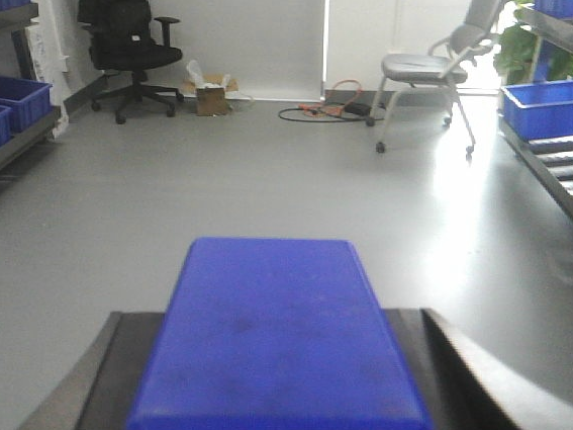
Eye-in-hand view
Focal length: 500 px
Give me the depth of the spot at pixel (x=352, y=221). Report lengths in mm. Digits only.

2111

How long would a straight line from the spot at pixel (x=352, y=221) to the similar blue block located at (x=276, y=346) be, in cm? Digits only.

204.6

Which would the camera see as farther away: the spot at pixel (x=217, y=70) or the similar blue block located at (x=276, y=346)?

spot at pixel (x=217, y=70)

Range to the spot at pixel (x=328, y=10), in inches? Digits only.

126.0

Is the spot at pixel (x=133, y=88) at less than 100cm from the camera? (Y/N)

N

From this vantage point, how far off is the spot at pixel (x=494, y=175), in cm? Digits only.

246.4

